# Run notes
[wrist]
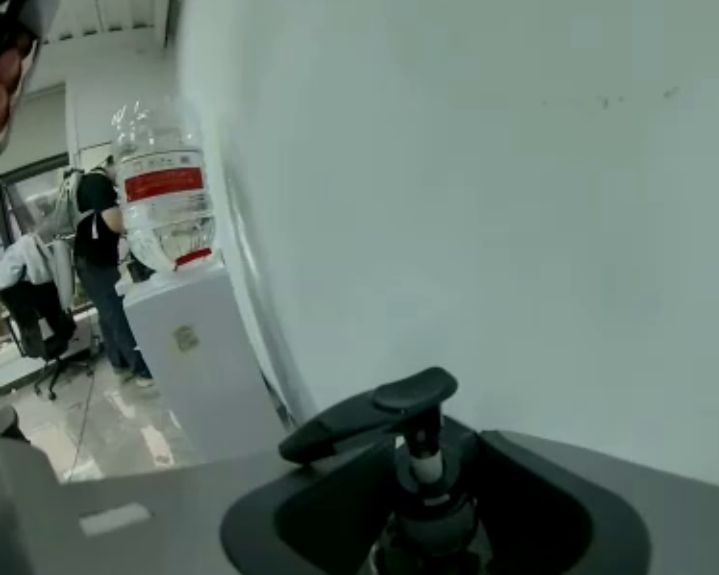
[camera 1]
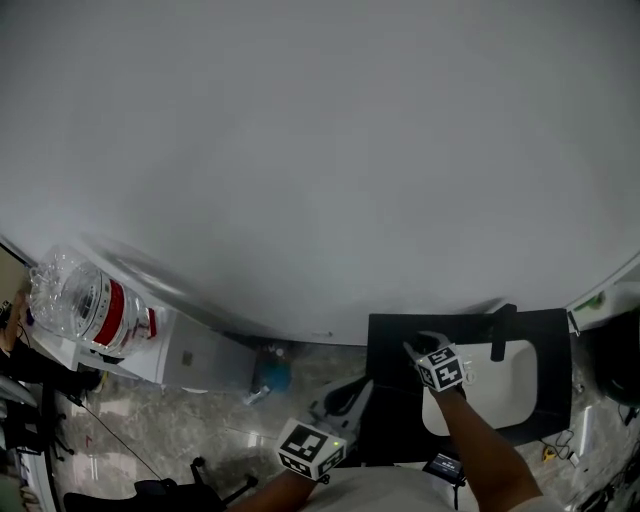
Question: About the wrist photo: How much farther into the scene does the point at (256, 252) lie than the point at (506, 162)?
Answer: ~68.6 centimetres

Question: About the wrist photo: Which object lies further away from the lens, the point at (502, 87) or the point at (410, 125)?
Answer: The point at (410, 125)

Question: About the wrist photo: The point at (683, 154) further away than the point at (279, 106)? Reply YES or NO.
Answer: NO

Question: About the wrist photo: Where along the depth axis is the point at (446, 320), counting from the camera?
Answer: ~28.2 centimetres

